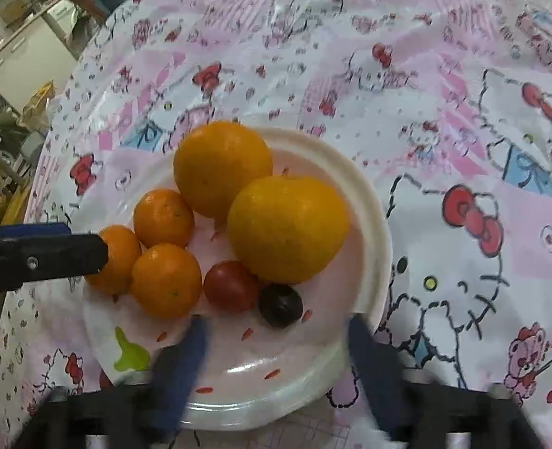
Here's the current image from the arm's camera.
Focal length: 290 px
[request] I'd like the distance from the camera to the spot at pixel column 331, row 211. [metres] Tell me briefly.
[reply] Depth: 0.140 metres.
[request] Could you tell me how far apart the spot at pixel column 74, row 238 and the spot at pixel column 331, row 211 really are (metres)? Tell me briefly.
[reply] I get 0.120 metres.
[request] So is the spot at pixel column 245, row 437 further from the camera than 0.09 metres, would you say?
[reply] Yes
